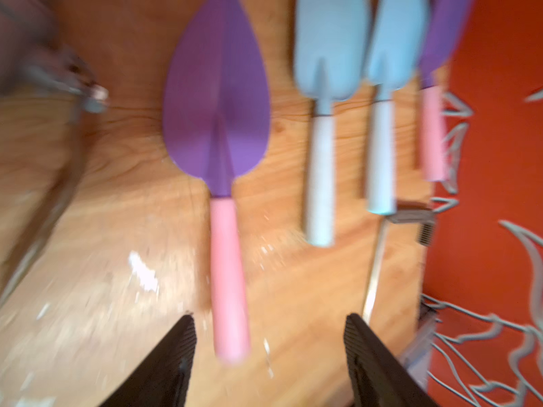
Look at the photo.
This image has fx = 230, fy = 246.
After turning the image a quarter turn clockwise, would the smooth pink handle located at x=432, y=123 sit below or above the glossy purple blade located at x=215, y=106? below
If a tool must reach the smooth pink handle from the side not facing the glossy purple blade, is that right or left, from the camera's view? right
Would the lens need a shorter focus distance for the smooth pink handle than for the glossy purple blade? no
